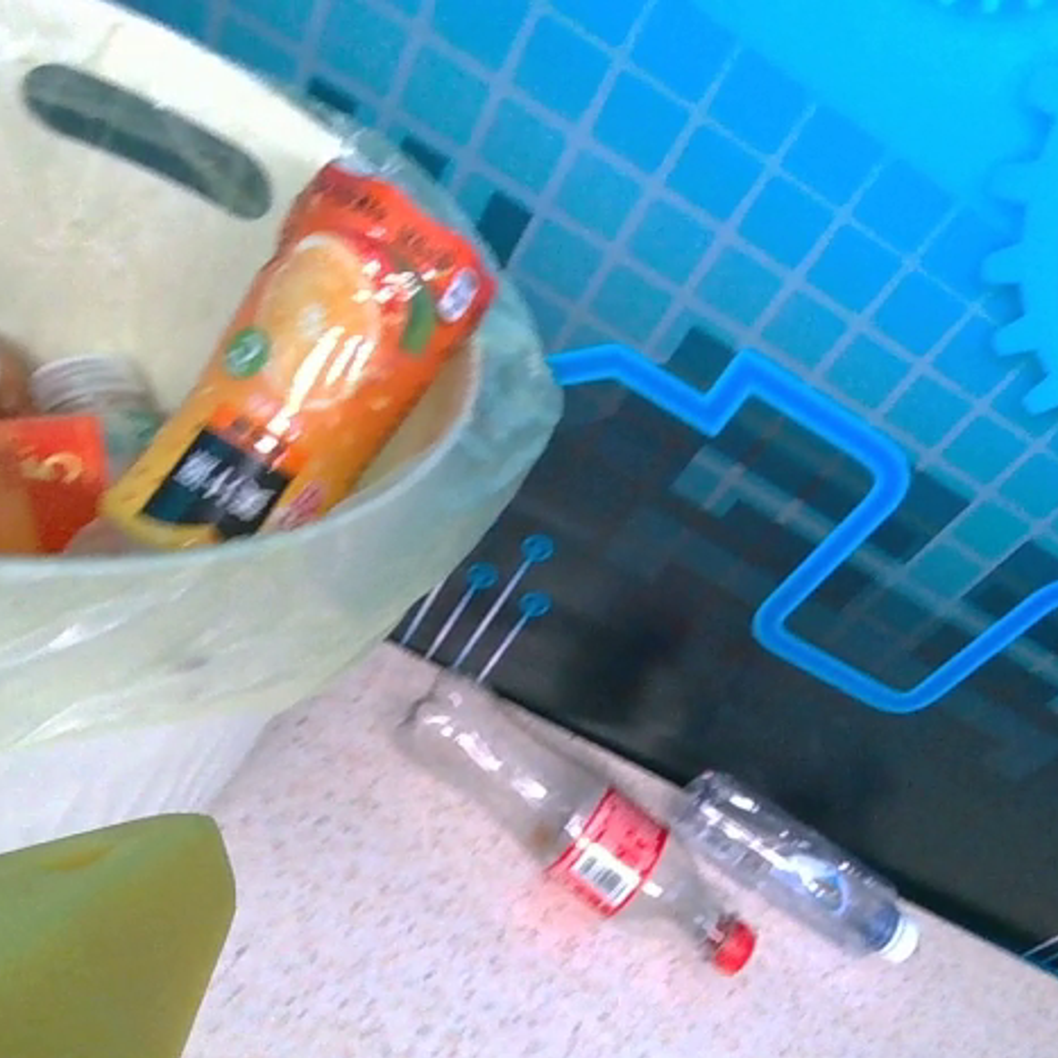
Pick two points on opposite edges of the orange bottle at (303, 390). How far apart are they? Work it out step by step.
Actual size: about 5.3 cm
Opposite edges: (222, 337), (383, 443)
Size in the image = sqrt((383 - 222)^2 + (443 - 337)^2) = 193 px
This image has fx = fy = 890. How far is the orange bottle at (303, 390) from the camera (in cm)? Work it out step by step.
Distance = focal length * actual size / size in the image = 890 * 5.3 / 193 = 24.4 cm
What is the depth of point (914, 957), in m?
0.632
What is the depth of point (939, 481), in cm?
45.5
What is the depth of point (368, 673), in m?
0.545
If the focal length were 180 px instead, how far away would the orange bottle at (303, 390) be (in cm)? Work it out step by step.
Distance = focal length * actual size / size in the image = 180 * 5.3 / 193 = 4.9 cm
